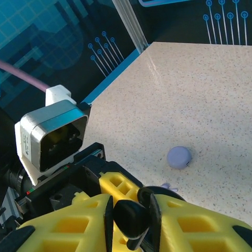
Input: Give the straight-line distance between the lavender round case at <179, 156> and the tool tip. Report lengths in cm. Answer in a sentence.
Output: The lavender round case at <179, 156> lies roughly 33.8 cm from the fingertips.
